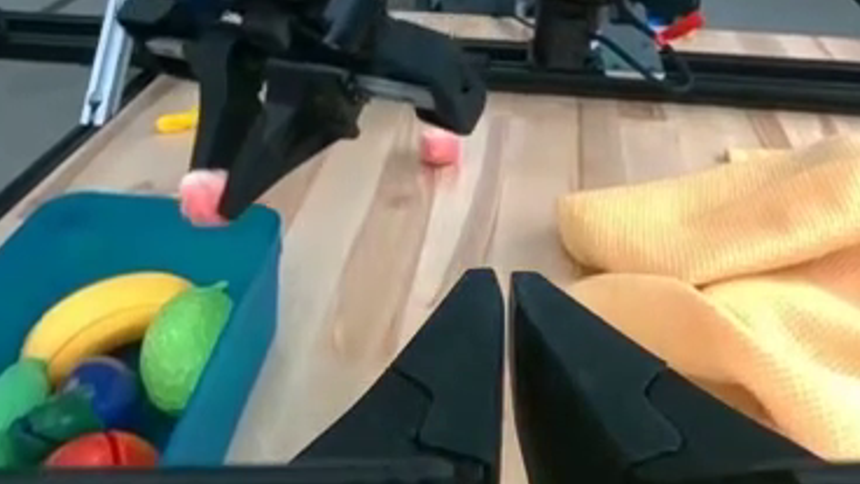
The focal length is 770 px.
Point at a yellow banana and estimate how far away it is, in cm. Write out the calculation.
Pixel: (103, 316)
Opposite edges: (87, 285), (121, 346)
Apparent size = √((121 − 87)² + (346 − 285)²) = 70 px
Actual size ≈ 3.4 cm
Distance from the camera = focal length × actual size ÷ apparent size = 770 × 3.4 ÷ 70 = 37.4 cm
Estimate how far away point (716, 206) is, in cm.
44.9
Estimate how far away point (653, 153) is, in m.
0.576
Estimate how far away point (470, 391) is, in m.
0.070
